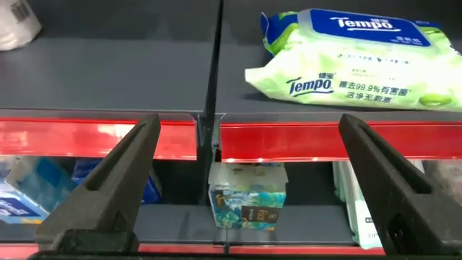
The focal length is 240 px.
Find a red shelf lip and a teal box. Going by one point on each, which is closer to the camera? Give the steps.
Red shelf lip: at (257, 141), depth ≈ 22.0 cm
Teal box: at (247, 185), depth ≈ 40.5 cm
Comparison: 22.0 < 40.5
Closer to the camera: red shelf lip
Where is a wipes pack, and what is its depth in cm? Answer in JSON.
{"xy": [359, 60], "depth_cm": 18.8}
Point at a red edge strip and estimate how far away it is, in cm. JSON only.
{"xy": [27, 249], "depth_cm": 54.8}
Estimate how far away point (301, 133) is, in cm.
21.5
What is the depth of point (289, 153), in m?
0.224
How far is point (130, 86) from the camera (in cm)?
24.7
